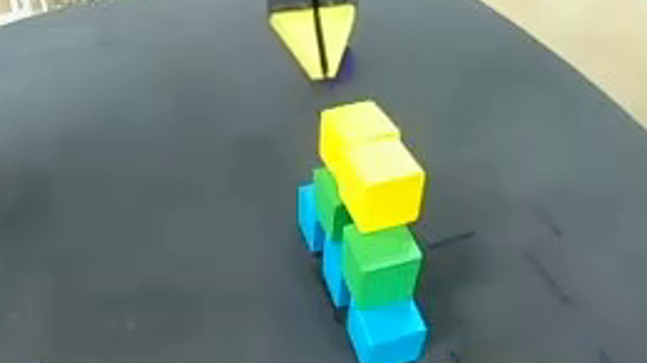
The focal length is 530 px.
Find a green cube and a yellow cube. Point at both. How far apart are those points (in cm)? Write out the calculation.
Green cube: pixel (381, 262), depth ≈ 22.8 cm
Yellow cube: pixel (381, 180), depth ≈ 22.4 cm
Gap across the image ≈ 3.6 cm
Depth gap = 22.8 − 22.4 = 0.4 cm
Distance = √(gap across the image² + depth gap²) = √(3.6² + 0.4²) = 3.6 cm
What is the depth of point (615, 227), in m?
0.306
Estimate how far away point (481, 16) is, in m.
0.559
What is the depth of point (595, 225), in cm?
31.0
